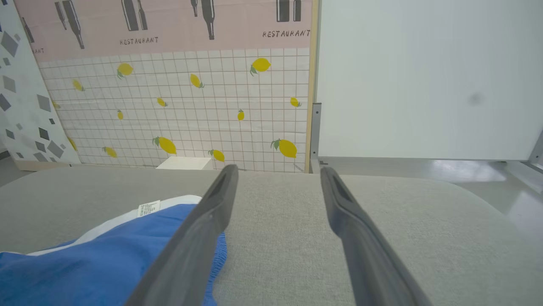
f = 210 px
[request] More than 90 millimeters between the camera and the garment at pixel (97, 259)?
[reply] yes
[request] depth from camera for the spot at pixel (221, 158)
[reply] Looks like 1015 millimeters.
[request] Camera-to-spot at pixel (346, 134) range?
[reply] Estimated at 1054 millimeters.
[request] At what distance from the camera does the spot at pixel (197, 13) appear?
[reply] 754 millimeters or so.
[request] The spot at pixel (38, 188) vs the spot at pixel (358, 32): is the first one nearer the camera?
[reply] yes
[request] Let me check the distance from the garment at pixel (97, 259) to the spot at pixel (221, 158).
[reply] 837 millimeters
[request] Please determine how far apart the spot at pixel (38, 188) and the spot at pixel (346, 134) are.
[reply] It comes to 1091 millimeters.
